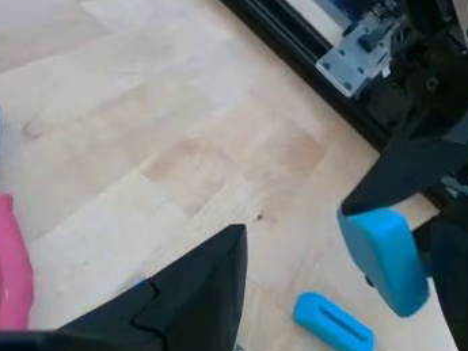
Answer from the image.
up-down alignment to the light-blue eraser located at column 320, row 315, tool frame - Down 13.2 centimeters.
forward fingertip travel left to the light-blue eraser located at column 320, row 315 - 13.3 centimeters.
